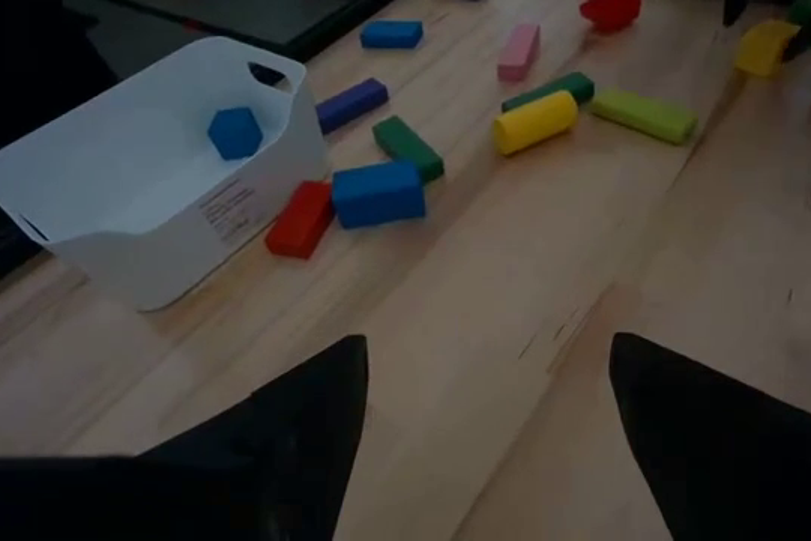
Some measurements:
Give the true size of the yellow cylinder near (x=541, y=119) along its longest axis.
66 millimeters
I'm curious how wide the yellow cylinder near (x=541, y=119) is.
29 millimeters
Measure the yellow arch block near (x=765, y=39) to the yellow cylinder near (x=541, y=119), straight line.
196 millimeters
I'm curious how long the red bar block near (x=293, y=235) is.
63 millimeters
